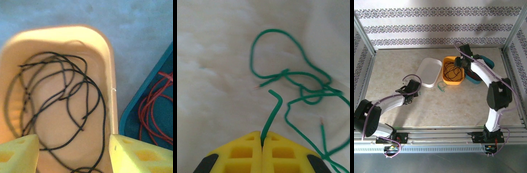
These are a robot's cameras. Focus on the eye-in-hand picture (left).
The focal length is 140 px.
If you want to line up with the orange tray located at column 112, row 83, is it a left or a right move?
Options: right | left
right
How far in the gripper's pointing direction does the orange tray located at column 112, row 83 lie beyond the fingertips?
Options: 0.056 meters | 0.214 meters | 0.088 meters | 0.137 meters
0.088 meters
